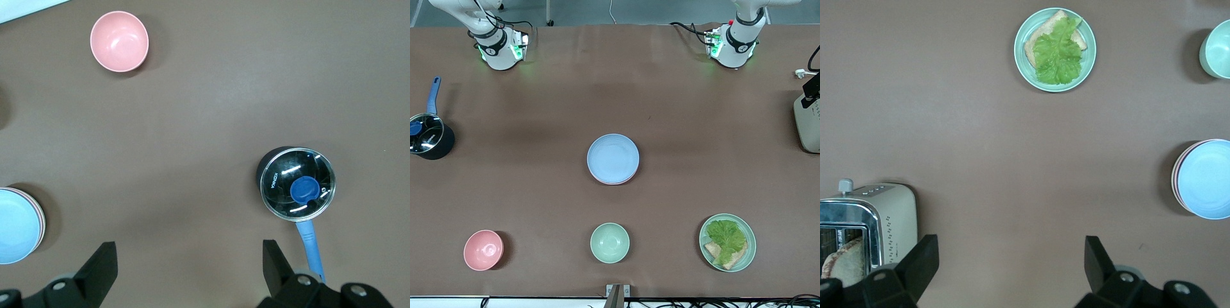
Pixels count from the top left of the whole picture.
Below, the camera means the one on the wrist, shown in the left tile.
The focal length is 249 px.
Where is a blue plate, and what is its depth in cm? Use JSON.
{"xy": [14, 225], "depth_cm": 65.3}
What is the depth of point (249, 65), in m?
0.613
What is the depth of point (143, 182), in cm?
65.7
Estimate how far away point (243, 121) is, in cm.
63.0
